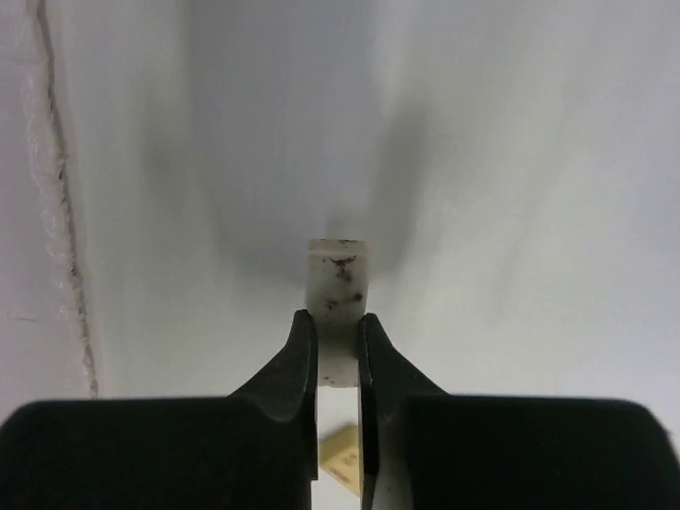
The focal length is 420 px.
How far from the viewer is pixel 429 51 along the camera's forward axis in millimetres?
124

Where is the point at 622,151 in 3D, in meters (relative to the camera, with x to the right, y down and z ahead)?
(0.093, -0.037, 0.140)

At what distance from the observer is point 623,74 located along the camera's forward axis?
12.9 centimetres

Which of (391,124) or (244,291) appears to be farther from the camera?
(244,291)

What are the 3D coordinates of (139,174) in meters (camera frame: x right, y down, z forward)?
(-0.069, -0.028, 0.138)

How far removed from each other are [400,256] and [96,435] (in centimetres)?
13.0

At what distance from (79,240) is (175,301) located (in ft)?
0.129

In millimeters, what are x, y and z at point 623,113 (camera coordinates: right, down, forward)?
(89, -48, 134)

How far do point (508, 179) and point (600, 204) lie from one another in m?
0.037

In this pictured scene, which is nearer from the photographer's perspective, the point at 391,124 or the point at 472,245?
the point at 391,124

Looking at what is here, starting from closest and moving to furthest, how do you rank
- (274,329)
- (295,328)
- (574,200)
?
(295,328), (574,200), (274,329)

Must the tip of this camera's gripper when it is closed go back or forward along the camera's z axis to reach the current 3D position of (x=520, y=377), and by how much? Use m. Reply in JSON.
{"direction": "forward", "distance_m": 0.036}

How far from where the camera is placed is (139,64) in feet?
0.404

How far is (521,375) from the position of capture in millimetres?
184

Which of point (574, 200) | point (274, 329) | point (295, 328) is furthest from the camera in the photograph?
point (274, 329)

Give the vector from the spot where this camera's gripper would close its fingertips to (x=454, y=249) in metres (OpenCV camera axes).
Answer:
(0.042, -0.026, 0.006)

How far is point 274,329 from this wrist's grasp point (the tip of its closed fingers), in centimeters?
3.3

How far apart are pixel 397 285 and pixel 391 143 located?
0.176 ft

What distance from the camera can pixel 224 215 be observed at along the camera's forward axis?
145 millimetres

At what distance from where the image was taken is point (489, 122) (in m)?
0.134

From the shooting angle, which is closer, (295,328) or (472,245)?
(295,328)

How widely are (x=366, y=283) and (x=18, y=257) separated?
0.405 feet

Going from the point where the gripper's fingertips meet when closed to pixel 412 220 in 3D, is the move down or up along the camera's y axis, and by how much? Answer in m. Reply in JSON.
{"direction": "up", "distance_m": 0.036}

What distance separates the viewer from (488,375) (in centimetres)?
18.3

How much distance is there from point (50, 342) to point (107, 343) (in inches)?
0.81

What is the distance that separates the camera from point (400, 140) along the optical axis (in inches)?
5.35

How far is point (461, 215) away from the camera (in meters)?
0.149
